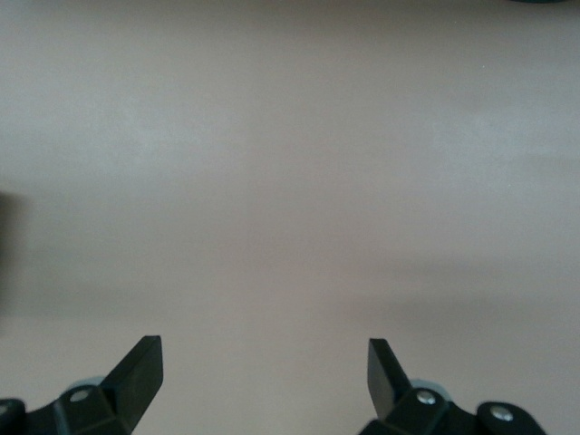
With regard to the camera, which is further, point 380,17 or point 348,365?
point 348,365

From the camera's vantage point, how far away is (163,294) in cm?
58.6

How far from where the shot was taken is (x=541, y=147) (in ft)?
1.827

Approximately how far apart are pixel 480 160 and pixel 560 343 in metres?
0.337

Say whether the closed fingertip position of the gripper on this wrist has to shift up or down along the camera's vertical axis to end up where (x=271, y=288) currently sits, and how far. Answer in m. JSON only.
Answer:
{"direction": "down", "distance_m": 0.056}

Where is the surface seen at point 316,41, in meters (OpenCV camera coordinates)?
(0.038, -0.279, 0.547)

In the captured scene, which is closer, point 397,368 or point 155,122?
point 397,368

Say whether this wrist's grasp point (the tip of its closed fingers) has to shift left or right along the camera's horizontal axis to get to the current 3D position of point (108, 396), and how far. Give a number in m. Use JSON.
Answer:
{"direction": "left", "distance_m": 0.049}

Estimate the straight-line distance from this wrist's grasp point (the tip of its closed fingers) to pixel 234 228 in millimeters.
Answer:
422

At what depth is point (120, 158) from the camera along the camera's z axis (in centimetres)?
56.7

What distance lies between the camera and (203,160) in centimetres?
56.6

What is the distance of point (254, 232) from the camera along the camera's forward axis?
57.5cm

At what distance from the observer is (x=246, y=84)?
55.5 cm

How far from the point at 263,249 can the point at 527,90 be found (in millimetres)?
492

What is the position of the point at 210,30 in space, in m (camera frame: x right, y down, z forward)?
(-0.128, -0.297, 0.548)

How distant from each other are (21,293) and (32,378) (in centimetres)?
15.1

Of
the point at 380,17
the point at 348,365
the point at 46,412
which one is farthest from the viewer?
the point at 348,365

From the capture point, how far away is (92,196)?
22.57 inches

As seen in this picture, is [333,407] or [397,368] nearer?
[397,368]

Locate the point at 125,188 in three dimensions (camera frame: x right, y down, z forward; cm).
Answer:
(-27.3, -5.1, 57.1)

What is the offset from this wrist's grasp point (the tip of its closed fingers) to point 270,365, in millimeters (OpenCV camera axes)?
(-26, 190, 430)

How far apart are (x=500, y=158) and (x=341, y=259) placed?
0.997ft

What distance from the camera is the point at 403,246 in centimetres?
57.4

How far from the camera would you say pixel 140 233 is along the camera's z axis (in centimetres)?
57.8

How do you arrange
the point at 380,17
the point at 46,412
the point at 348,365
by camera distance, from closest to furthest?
the point at 46,412 → the point at 380,17 → the point at 348,365

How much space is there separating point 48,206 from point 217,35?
39.3cm

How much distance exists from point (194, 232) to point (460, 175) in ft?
1.452
